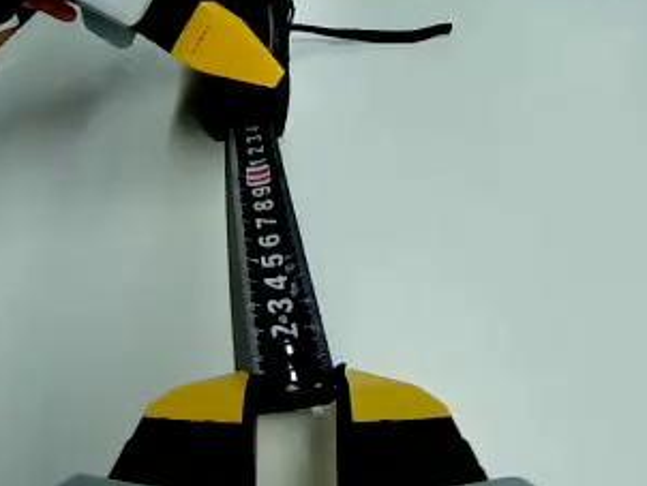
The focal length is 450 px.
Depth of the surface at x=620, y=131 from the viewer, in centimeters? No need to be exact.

25 centimeters, roughly.

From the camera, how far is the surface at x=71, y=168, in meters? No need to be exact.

It's about 0.21 meters away.

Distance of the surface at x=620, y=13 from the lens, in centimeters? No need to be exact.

It's about 44 centimeters away.

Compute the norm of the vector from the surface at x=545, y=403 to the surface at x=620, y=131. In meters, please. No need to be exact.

Best guess: 0.21 meters.

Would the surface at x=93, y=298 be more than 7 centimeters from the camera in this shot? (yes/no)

yes

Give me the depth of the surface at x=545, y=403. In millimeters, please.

I'd estimate 135 millimeters.

